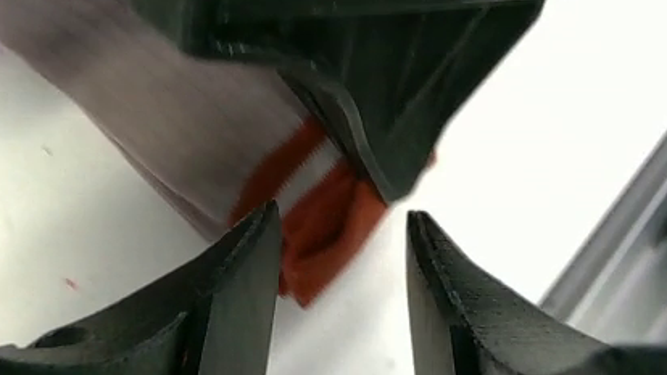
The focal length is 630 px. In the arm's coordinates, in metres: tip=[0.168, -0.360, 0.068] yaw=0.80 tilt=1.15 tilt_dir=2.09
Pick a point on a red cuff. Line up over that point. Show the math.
Red cuff: at (321, 216)
Spot straight below the gripper: (253, 231)
Gap right in the picture ≈ 0.016 m
Gap up in the picture ≈ 0.005 m
Picture right, in the arm's axes = (cos(yaw), sin(yaw)) = (cos(0.80), sin(0.80)) = (0.697, 0.717)
Picture up, in the arm's axes = (-sin(yaw), cos(yaw)) = (-0.717, 0.697)
Move = gap right × picture right + gap up × picture up = 0.016 × (0.697, 0.717) + 0.005 × (-0.717, 0.697) = (0.008, 0.015) m
Target = tip + move = (0.168, -0.360) + (0.008, 0.015) = (0.176, -0.345) m
Length of the move = √(0.008² + 0.015²) = 0.017 m
Lined up before moving (within 0.02 m)? 0.017 < 0.02, so yes
